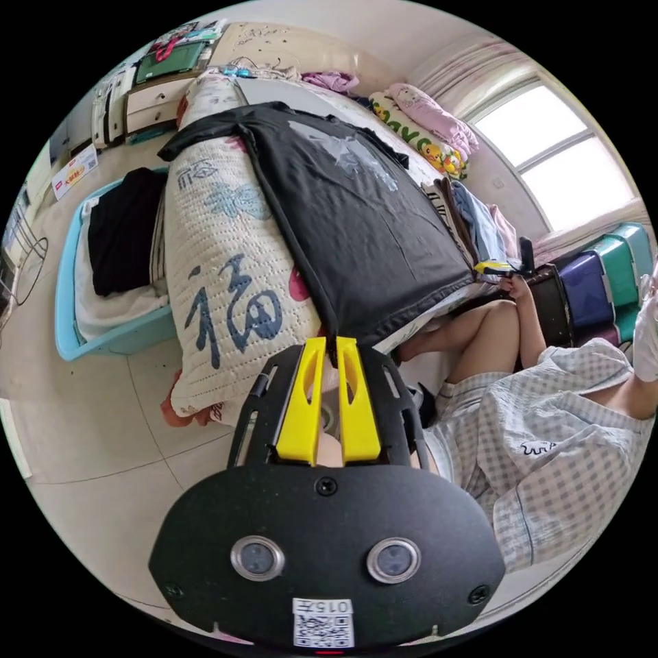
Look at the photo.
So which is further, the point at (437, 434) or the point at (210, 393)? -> The point at (437, 434).
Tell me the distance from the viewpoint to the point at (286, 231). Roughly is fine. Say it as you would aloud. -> One hundred seventy-six millimetres.
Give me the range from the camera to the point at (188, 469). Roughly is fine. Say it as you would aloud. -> Three hundred eighty-nine millimetres.
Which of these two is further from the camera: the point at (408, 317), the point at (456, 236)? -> The point at (456, 236).
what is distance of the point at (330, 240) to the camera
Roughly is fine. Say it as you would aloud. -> One hundred ninety-three millimetres.
